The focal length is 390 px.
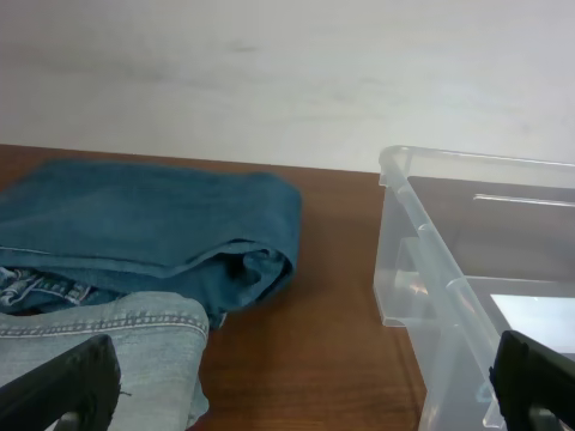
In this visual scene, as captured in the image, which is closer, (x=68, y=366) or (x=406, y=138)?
(x=68, y=366)

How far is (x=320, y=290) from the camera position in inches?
14.74

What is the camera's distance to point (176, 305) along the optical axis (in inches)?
9.48

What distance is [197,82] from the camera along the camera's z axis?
1.885ft

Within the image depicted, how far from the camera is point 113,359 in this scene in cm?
9.7

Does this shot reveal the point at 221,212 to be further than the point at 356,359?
Yes

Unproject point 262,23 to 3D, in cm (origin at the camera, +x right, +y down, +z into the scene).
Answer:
(-3.3, -26.3, 53.4)

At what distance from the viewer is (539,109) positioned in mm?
593

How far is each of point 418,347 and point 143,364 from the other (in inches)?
7.97

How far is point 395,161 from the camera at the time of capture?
332mm

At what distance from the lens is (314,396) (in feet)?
0.894

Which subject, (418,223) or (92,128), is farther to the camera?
(92,128)

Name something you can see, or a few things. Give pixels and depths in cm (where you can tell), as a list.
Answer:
- dark jeans [131,228]: 34.7 cm
- container [441,240]

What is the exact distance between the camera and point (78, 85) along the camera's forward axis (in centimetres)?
57.8

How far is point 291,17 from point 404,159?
1.017 ft

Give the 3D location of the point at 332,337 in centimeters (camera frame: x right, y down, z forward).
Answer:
(3.8, 10.2, 32.3)

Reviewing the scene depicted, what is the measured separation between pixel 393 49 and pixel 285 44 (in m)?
0.155

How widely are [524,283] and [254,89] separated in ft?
1.430
